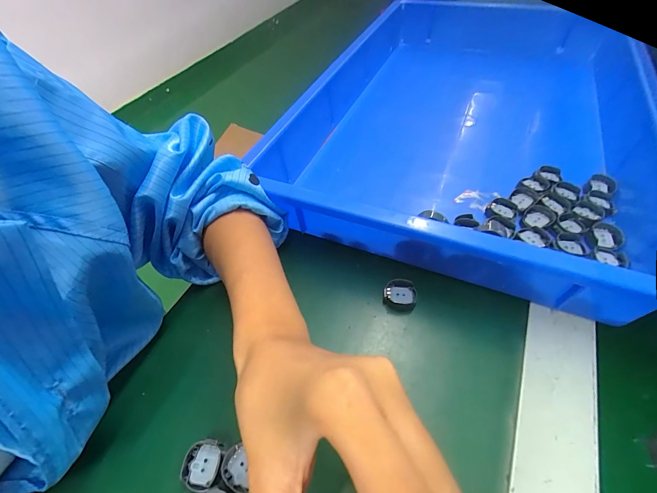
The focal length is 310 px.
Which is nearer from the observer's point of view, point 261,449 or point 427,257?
point 261,449

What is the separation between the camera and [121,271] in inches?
8.10

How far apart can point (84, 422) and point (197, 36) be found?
72.4 cm

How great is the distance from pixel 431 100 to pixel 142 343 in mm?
547

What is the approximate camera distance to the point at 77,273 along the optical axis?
0.181 metres

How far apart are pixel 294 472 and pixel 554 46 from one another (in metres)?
0.688

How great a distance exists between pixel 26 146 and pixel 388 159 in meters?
0.502

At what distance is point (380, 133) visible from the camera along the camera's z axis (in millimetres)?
520

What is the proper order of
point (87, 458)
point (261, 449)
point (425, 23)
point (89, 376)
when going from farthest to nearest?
point (425, 23)
point (87, 458)
point (89, 376)
point (261, 449)

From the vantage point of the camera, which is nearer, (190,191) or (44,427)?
(44,427)

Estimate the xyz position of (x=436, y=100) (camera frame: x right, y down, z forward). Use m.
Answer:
(0.190, -0.256, 0.545)

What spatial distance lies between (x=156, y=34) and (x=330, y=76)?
1.915ft

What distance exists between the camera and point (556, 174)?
0.342 m

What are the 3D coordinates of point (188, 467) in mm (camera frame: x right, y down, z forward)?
(-94, 149, 209)

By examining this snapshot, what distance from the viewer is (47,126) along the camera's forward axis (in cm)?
16.4

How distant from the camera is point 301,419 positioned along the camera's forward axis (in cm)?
11.2

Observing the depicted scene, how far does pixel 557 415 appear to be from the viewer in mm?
218

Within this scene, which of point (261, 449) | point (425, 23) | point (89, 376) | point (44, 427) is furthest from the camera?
point (425, 23)

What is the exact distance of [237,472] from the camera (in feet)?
0.674

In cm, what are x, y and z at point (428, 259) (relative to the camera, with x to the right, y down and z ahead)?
(9.2, 1.2, 28.6)

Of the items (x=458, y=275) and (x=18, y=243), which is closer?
(x=18, y=243)

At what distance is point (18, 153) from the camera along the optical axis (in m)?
0.157

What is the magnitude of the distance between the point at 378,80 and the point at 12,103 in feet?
1.533
